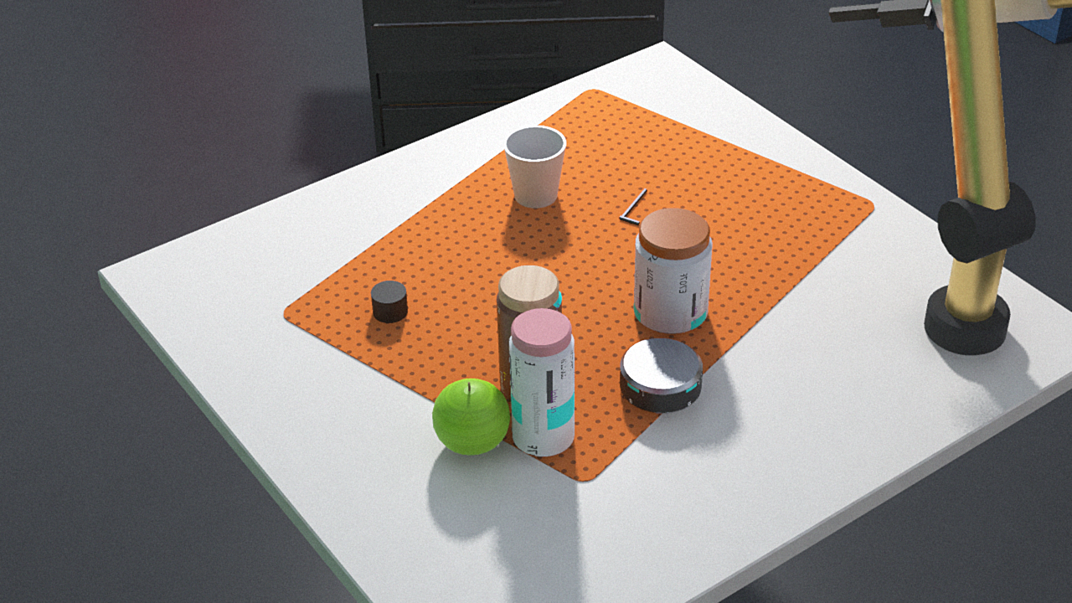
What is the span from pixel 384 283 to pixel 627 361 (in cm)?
29.5

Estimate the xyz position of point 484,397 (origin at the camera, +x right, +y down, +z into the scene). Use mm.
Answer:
(-50, 94, 1623)

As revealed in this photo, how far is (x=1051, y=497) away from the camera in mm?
2425

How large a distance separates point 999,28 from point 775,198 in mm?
1657

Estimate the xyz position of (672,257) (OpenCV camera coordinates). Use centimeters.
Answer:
(14.1, -4.6, 172.4)

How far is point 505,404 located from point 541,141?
17.68 inches

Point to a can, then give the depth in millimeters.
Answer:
[661, 375], 1692 millimeters

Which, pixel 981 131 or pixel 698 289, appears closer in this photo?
pixel 981 131

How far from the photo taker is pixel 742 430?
5.520 feet

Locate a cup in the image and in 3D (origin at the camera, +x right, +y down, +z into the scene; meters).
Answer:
(535, 164), at (0.000, -0.158, 1.918)

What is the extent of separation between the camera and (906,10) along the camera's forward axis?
1.75 metres

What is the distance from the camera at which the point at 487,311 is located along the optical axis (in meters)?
1.83

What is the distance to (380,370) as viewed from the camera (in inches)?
69.18

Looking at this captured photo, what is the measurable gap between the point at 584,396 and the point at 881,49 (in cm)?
187.7

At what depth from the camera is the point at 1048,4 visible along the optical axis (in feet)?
5.53

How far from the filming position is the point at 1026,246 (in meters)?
2.88

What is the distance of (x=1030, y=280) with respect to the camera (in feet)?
9.20

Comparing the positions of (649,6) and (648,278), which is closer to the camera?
(648,278)

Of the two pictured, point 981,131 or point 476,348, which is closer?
point 981,131
